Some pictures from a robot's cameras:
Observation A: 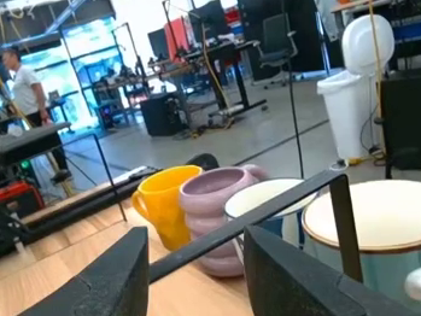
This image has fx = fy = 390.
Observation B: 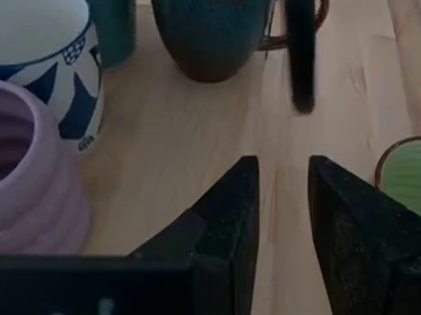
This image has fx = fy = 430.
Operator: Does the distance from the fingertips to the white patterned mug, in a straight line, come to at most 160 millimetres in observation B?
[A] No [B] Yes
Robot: A
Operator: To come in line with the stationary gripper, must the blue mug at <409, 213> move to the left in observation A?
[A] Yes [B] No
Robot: A
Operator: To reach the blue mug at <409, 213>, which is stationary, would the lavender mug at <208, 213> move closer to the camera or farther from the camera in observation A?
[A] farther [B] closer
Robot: B
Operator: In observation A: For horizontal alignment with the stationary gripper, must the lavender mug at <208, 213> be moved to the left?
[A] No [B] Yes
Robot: B
